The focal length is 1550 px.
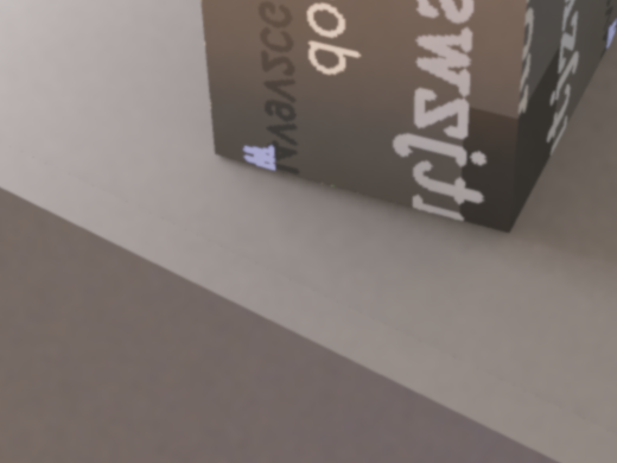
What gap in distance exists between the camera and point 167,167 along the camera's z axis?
31.7 centimetres

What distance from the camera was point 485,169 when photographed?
0.952ft

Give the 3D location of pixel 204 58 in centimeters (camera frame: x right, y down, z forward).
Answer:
(-2.3, -3.8, 34.6)

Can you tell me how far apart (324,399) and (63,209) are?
66mm

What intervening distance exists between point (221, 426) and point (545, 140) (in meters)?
0.087

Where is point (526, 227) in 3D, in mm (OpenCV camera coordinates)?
(42, -1, 300)

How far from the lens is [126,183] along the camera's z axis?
31.4 cm

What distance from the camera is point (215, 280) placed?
0.291m

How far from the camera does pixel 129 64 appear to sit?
13.57 inches

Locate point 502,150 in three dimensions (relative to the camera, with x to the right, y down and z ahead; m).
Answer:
(0.036, -0.015, 0.286)

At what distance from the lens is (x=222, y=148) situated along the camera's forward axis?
317 mm

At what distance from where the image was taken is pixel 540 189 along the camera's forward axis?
0.309 m

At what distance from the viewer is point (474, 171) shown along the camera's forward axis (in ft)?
0.957

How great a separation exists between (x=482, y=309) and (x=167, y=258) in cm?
6.1

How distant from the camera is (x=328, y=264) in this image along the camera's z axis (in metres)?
0.294
